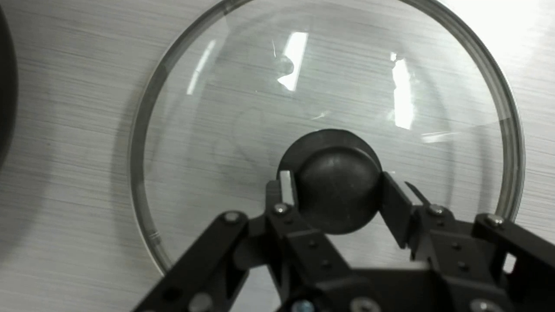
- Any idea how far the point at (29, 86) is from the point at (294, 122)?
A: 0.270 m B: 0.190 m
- B: 0.190 m
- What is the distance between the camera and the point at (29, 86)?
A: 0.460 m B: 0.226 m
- B: 0.226 m
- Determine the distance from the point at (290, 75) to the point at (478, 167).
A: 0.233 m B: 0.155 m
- B: 0.155 m
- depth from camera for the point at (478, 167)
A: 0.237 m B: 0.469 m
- A: 0.237 m
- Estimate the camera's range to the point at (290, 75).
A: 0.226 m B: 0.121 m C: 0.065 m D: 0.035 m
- A: 0.226 m
